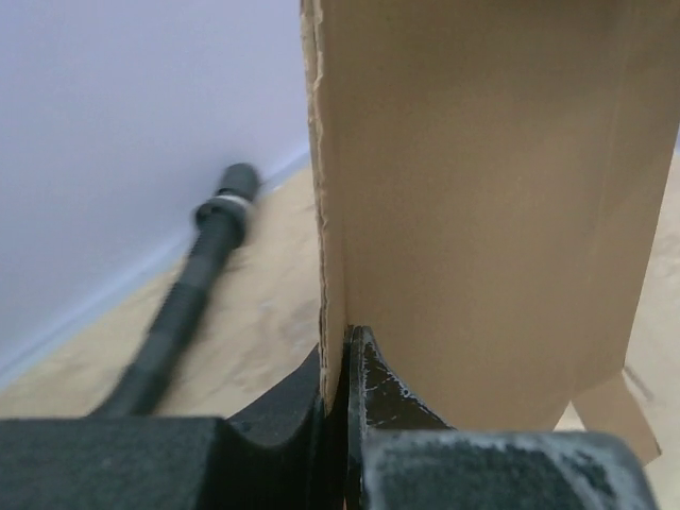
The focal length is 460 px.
the point at <287, 420> depth (inches) ... 3.0
depth excess of the point at <216, 133> over the point at <80, 142> (inches) ... 4.2
camera depth of the point at <242, 271> (inches) ... 22.4
farther of the point at <137, 113> and the point at <209, 477> ... point at <137, 113>
depth at the point at <209, 65> (inches) ... 21.5
